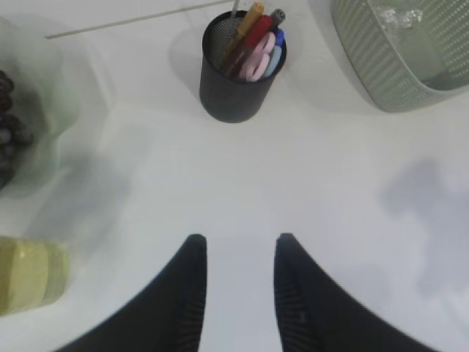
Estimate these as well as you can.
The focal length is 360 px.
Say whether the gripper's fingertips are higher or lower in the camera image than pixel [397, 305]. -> higher
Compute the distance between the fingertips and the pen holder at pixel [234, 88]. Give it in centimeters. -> 24.6
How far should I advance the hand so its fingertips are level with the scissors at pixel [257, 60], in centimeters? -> 25.5
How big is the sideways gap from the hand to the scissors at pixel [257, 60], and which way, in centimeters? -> right 1.8
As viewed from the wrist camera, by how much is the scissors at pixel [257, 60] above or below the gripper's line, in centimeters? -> up 4.1
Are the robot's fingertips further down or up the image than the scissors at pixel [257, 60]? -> down
